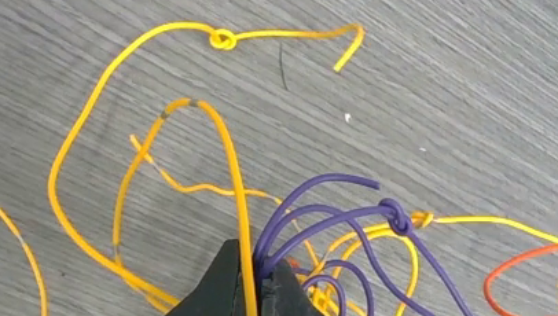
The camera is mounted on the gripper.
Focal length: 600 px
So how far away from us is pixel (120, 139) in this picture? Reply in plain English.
Pixel (120, 139) sits 0.20 m from the camera.
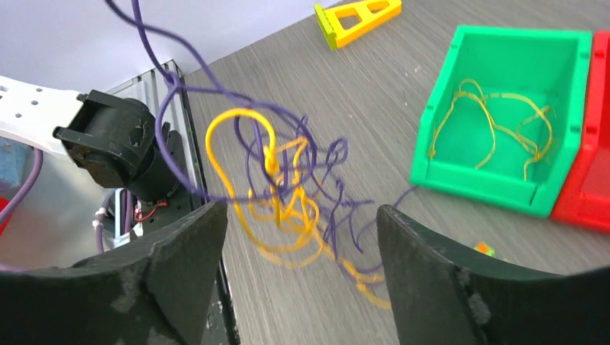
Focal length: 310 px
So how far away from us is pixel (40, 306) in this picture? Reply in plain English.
Pixel (40, 306) sits 0.05 m from the camera.
